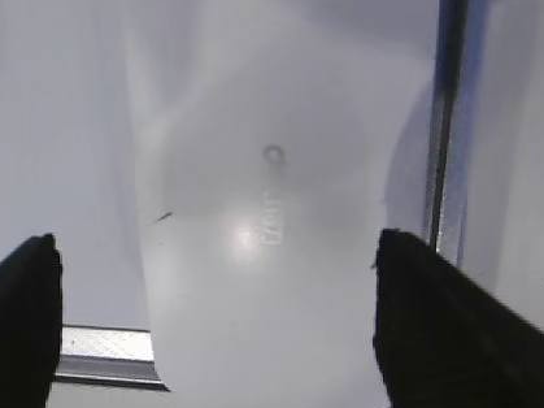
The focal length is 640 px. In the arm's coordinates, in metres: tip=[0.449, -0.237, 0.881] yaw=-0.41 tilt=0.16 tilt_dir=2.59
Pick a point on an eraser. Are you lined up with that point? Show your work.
Eraser: at (277, 139)
Spot straight below the gripper: (228, 216)
Offset right in the picture ≈ 0.010 m
Offset up in the picture ≈ 0.017 m
Picture right, in the arm's axes = (cos(yaw), sin(yaw)) = (cos(-0.41), sin(-0.41)) = (0.917, -0.399)
Picture up, in the arm's axes = (-sin(yaw), cos(yaw)) = (0.399, 0.917)
Move = offset right × picture right + offset up × picture up = 0.010 × (0.917, -0.399) + 0.017 × (0.399, 0.917) = (0.016, 0.012) m
Target = tip + move = (0.449, -0.237) + (0.016, 0.012) = (0.465, -0.225) m
Distance to move = √(0.016² + 0.012²) = 0.02000 m
Lined up (within 0.02 m)? 0.02000 ≥ 0.02, so no
